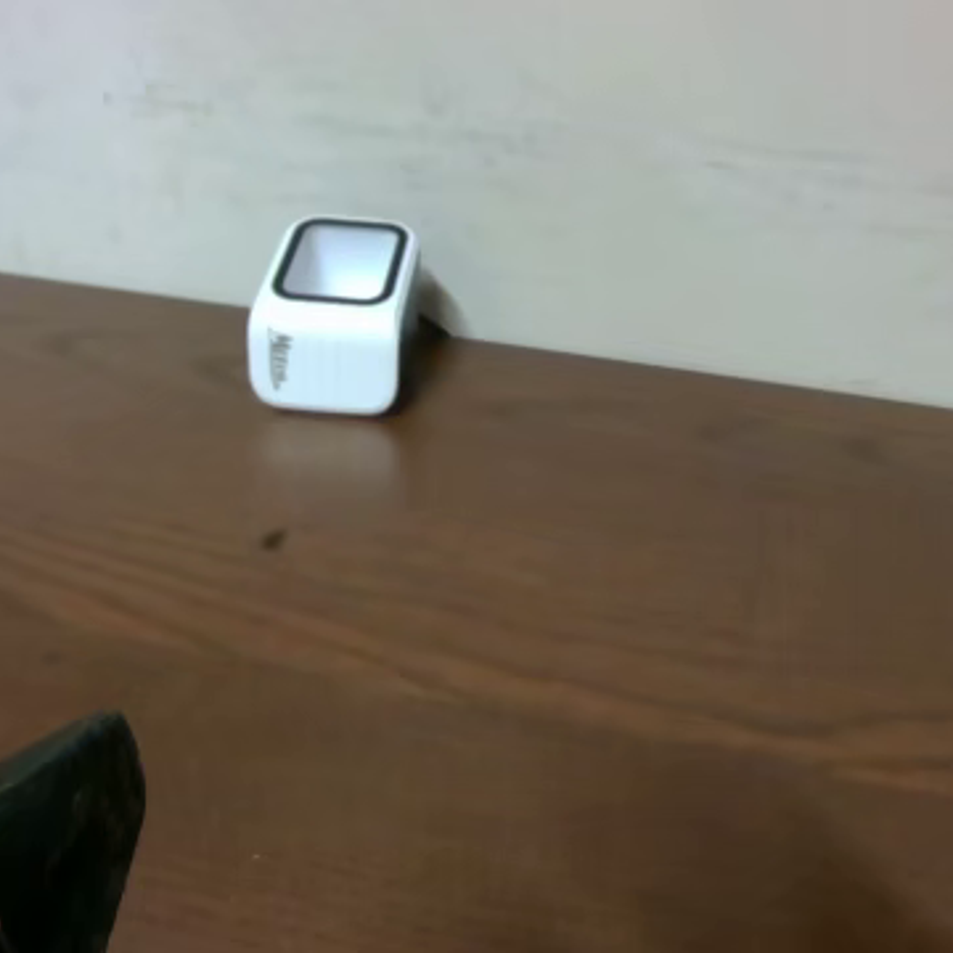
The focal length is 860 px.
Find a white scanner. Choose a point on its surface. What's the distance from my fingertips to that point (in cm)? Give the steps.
Where the fingertips would meet: at (559, 788), depth: about 9.5 cm
White scanner: at (332, 326), depth: about 48.2 cm
Forward = object depth - fingertip depth = 48.2 - 9.5 = 38.7 cm
Right of the fingertips: about -12.9 cm
Down from the fingertips: about -11.7 cm
Total distance = sqrt(forward^2 + right^2 + down^2) = sqrt(38.7^2 + (-12.9)^2 + (-11.7)^2) = 42.4 cm
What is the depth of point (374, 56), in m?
0.545
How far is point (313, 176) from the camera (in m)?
0.591
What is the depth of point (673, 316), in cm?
59.1
